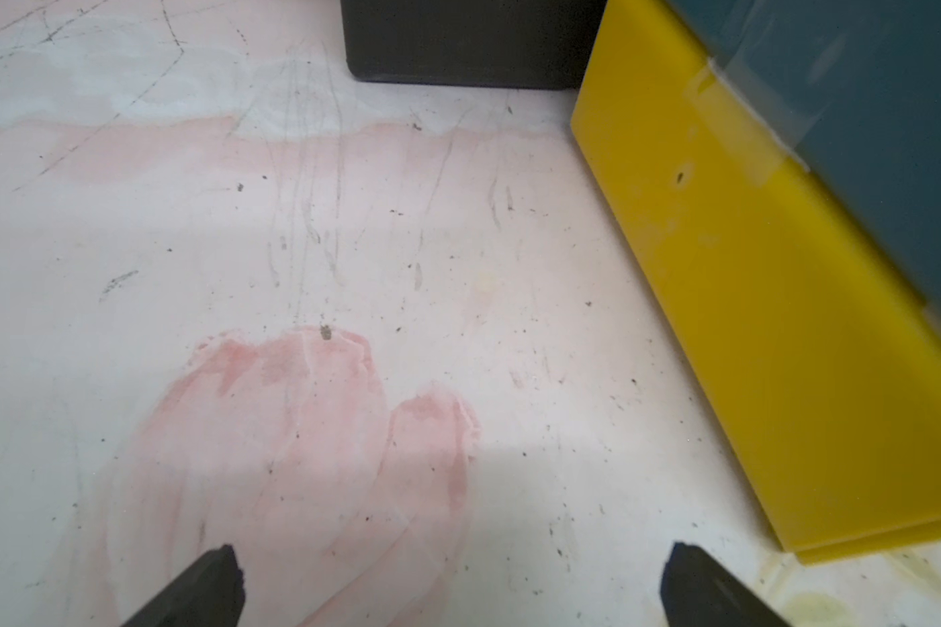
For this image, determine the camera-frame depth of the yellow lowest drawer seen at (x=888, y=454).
11.2cm
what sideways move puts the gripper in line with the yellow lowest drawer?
Right 10.8cm
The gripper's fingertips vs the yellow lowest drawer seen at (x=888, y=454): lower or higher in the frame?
Lower
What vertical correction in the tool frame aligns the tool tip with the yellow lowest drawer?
Up 0.9cm
